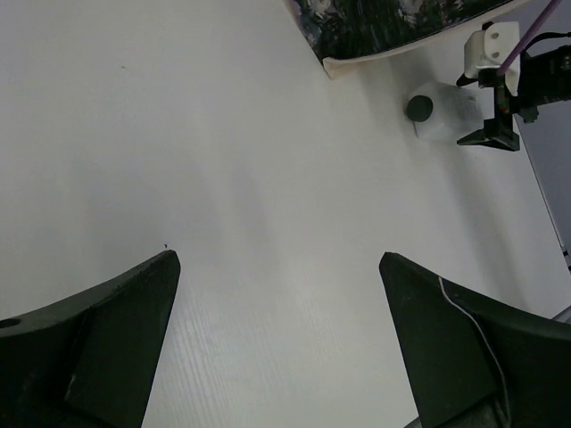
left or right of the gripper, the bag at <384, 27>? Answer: right
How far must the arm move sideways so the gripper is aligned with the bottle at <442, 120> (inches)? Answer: 8.5 in to the right
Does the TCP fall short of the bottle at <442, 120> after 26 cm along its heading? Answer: yes
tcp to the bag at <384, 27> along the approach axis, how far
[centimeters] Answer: ~31.2 cm
